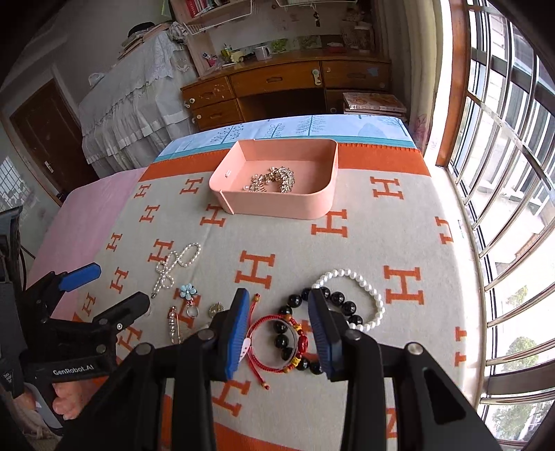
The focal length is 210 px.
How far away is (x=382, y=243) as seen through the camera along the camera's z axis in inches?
9.18

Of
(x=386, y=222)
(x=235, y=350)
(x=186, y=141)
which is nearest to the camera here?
(x=235, y=350)

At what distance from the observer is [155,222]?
355mm

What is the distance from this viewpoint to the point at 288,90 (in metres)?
0.913

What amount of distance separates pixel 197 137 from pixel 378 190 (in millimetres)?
504

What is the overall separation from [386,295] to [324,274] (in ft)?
0.240

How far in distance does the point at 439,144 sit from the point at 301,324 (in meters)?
0.760

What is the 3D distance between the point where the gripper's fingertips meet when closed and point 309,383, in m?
0.114

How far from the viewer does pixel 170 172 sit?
44.6 centimetres

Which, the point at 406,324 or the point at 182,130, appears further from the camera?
the point at 182,130

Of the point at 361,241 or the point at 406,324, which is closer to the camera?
the point at 406,324

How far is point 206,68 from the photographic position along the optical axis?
42.84 inches

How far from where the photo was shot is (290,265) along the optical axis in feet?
0.807

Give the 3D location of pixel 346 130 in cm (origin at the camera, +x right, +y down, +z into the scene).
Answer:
(14.3, -22.8, 38.7)

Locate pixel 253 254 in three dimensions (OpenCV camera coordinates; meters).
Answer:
(-0.032, 0.019, 0.267)

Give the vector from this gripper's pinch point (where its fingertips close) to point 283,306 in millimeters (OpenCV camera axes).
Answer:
(4, 33, 81)

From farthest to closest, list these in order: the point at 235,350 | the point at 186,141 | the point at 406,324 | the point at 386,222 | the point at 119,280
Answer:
1. the point at 186,141
2. the point at 119,280
3. the point at 386,222
4. the point at 406,324
5. the point at 235,350

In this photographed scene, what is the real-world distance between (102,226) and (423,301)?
3.265 ft

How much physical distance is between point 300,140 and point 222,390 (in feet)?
1.174

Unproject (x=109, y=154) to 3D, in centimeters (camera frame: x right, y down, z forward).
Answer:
(-149.8, -74.5, 132.3)

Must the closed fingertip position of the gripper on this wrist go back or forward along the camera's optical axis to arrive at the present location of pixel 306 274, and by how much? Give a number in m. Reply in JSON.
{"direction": "forward", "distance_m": 0.106}

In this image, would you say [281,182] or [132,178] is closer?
[281,182]

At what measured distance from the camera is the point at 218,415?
0.161 metres

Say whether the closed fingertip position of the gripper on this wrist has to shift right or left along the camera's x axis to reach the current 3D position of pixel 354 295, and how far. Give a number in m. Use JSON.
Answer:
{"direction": "right", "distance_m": 0.079}

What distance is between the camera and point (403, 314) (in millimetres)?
183

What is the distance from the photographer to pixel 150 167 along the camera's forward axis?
50.4 centimetres

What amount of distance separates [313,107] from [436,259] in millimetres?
1397
